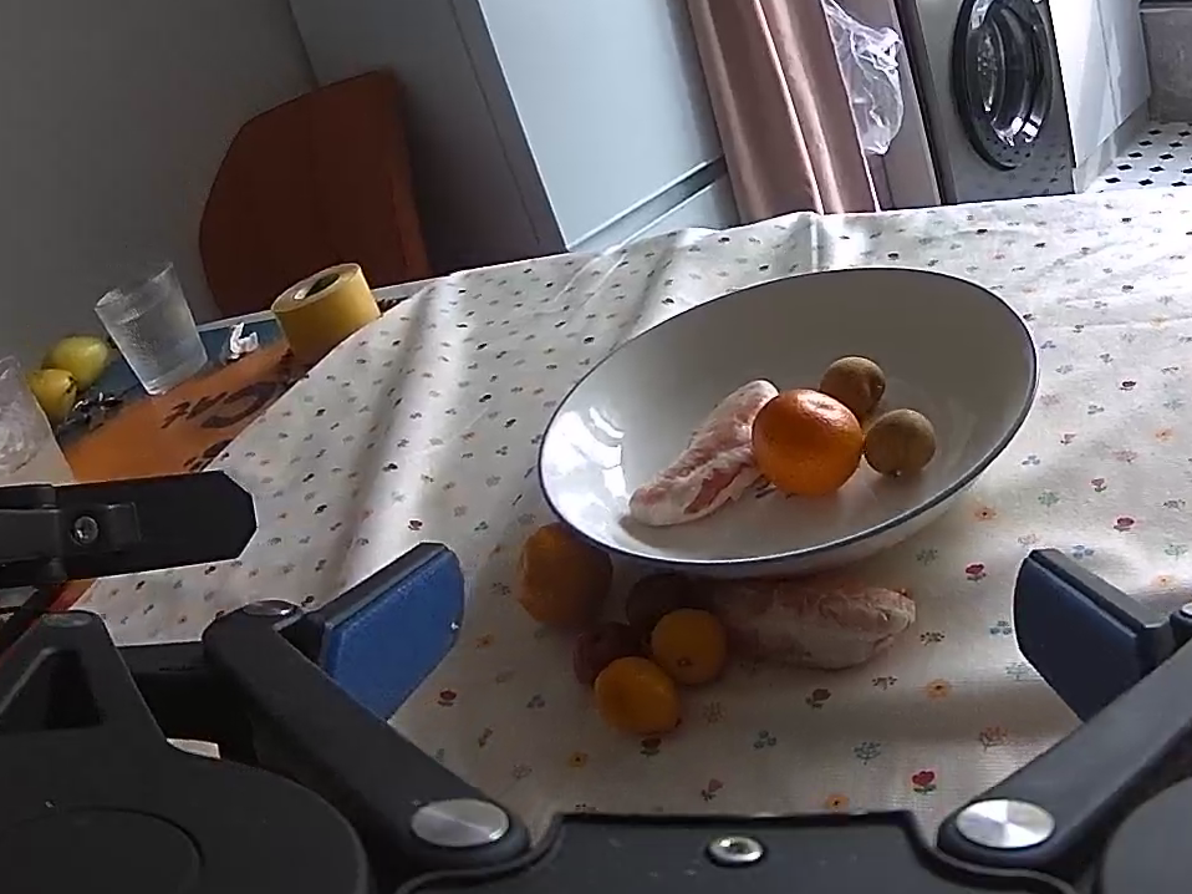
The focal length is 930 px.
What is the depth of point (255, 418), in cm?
57.8
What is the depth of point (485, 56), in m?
1.115
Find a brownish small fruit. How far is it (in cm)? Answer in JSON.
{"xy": [897, 436], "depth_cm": 34.3}
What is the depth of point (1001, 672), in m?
0.261
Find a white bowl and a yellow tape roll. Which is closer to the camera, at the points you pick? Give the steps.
White bowl: at (953, 351), depth ~ 39.7 cm
Yellow tape roll: at (317, 313), depth ~ 66.4 cm
Depths: 39.7 < 66.4
Closer: white bowl
